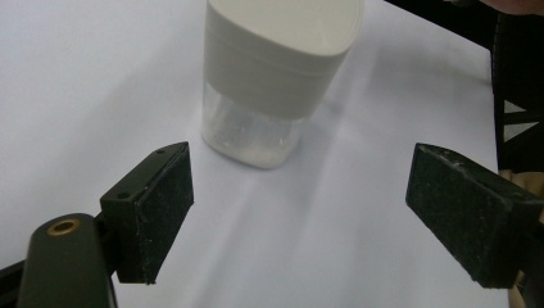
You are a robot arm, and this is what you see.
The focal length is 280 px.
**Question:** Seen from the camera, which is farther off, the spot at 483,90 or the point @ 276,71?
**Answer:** the spot at 483,90

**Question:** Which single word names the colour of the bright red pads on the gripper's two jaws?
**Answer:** Black

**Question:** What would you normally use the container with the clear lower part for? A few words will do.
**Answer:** Holding or storing small contents

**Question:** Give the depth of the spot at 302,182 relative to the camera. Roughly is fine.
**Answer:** 9 in

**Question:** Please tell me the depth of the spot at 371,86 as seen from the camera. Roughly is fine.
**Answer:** 11 in

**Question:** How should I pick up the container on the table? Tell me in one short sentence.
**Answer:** Grip it gently around its sides and keep it upright.

